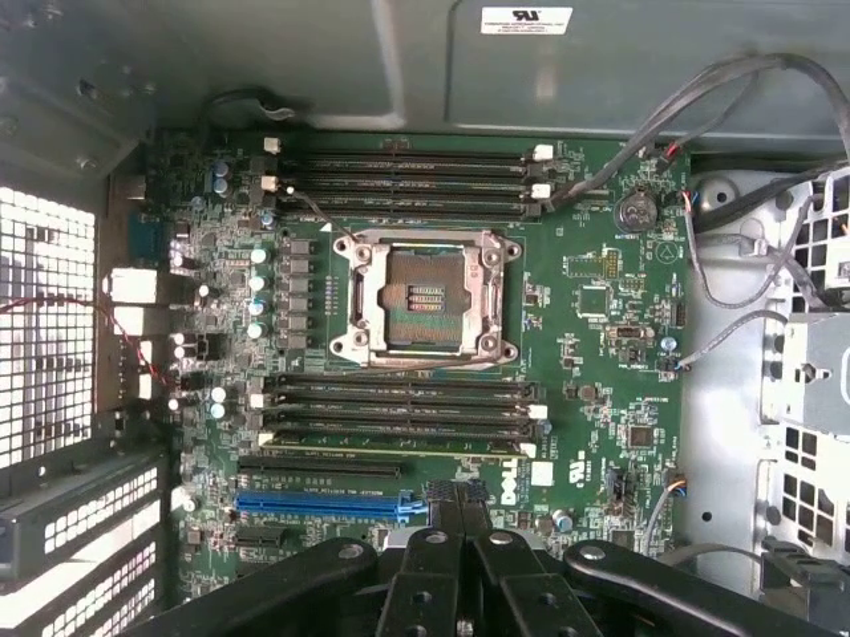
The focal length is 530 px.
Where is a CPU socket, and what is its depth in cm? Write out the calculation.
Pixel: (426, 288)
Endpoints: (349, 297), (501, 300)
Size in the image = √((501 - 349)² + (300 - 297)²) = 152 px
True size ≈ 8.3 cm
Depth = focal length · true size / size in the image = 530 · 8.3 / 152 = 28.9 cm
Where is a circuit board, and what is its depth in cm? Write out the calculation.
Pixel: (367, 381)
Endpoints: (173, 364), (674, 364)
Size in the image = 674 - 173 = 501 px
True size ≈ 27.6 cm
Depth = focal length · true size / size in the image = 530 · 27.6 / 501 = 29.2 cm
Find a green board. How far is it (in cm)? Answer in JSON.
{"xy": [586, 279], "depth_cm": 28.9}
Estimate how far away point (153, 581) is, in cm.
28.4
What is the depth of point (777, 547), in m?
0.284
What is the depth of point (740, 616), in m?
0.077
